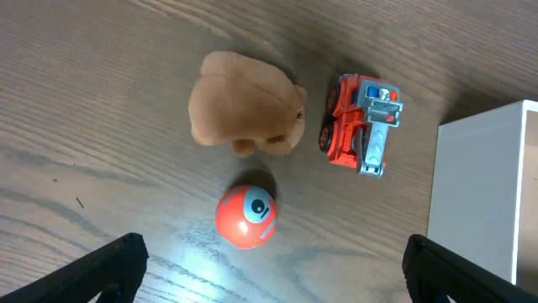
1. If a cursor that belongs on the red toy truck sat on the brown plush toy instead, which way would it be off, left or right?
left
2. Suppose the brown plush toy is rotated so it points at the red toy truck. Does it then point left or right in the camera's view?
right
3. If objects were handed over in order from the top of the image to the bottom, which of the brown plush toy or the orange ball would be handed over first?
the brown plush toy
